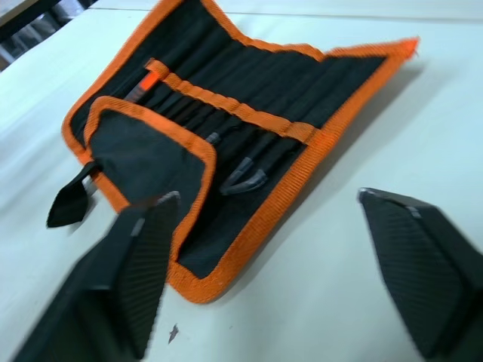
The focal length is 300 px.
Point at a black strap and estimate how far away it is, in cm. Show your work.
Location: (71, 203)
Endpoints: (61, 226), (89, 162)
Size in the image = sqrt((89 - 61)**2 + (226 - 162)**2) = 70 px
Physical size ~ 4.9 cm
Depth = focal length * physical size / size in the image = 300 * 4.9 / 70 = 21.0 cm
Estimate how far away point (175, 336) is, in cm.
12.3
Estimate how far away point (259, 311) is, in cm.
11.6
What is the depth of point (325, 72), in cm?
16.8
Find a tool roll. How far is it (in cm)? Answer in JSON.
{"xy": [207, 112], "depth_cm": 19.6}
